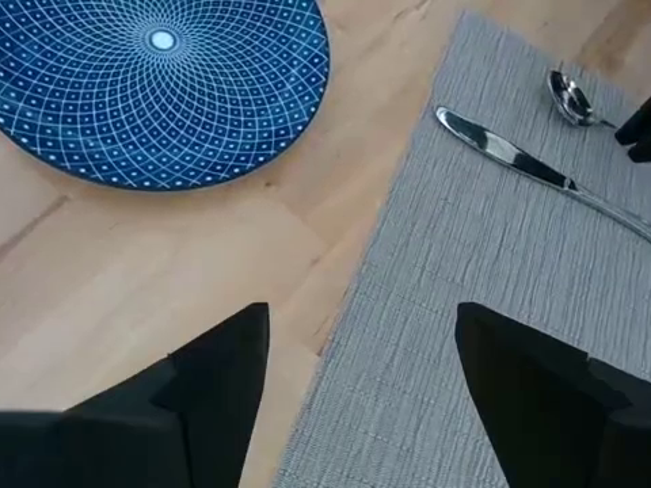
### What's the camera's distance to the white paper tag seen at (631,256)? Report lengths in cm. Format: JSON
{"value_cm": null}

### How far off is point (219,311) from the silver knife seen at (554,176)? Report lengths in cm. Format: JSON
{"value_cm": 27.5}

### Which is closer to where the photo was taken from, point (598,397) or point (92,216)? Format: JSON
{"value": "point (598,397)"}

